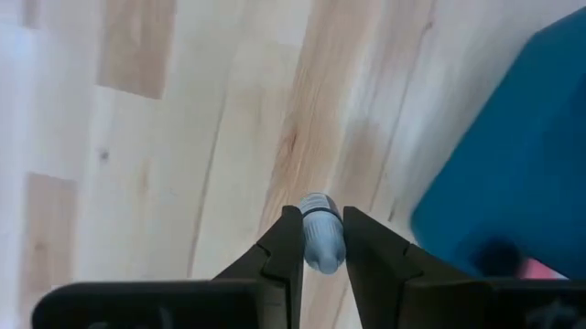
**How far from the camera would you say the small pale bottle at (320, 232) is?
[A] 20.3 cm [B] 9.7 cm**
B

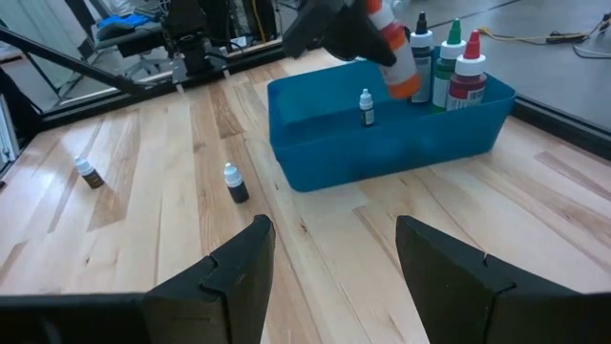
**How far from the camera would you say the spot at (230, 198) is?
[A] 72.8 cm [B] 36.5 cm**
B

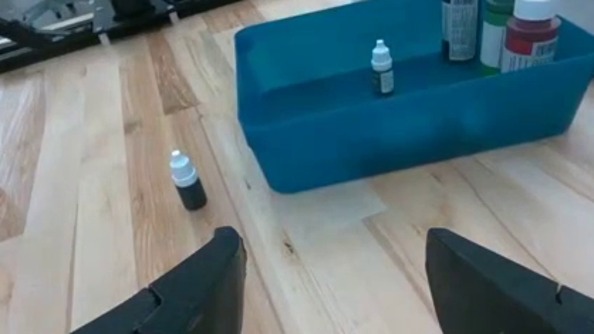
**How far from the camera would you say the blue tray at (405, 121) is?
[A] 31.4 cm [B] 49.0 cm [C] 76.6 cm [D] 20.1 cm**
A

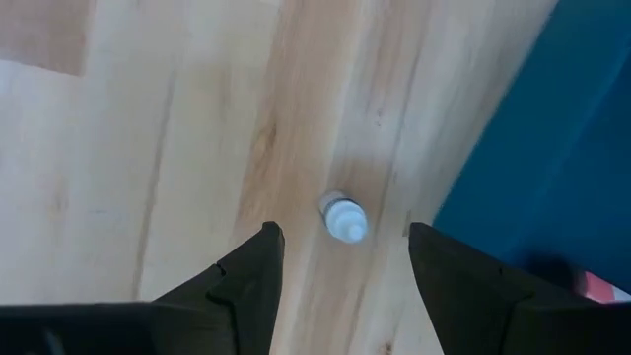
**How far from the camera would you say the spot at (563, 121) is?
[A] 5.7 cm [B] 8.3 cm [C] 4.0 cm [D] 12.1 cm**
D

